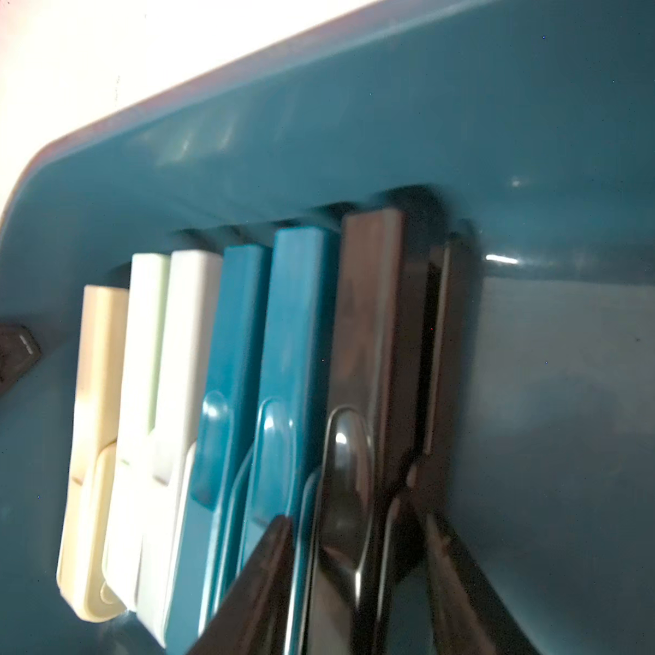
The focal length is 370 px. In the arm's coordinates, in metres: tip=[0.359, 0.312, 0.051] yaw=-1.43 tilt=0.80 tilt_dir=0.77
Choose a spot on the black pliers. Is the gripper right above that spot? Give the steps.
Black pliers: pixel (366, 352)
Spot straight below the gripper: (361, 536)
Error right in the image ≈ 0.004 m
Error up in the image ≈ 0.044 m
Image right, in the arm's axes = (cos(yaw), sin(yaw)) = (cos(-1.43), sin(-1.43)) = (0.140, -0.990)
Image up, in the arm's axes = (-sin(yaw), cos(yaw)) = (0.990, 0.140)
Move = error right * image right + error up * image up = 0.004 * (0.140, -0.990) + 0.044 * (0.990, 0.140) = (0.044, 0.002) m
Goal = tip + move = (0.359, 0.312) + (0.044, 0.002) = (0.403, 0.314) m
Length of the move = sqrt(0.044^2 + 0.002^2) = 0.044 m
Lined up (within 0.02 m)? 0.044 >= 0.02, so no
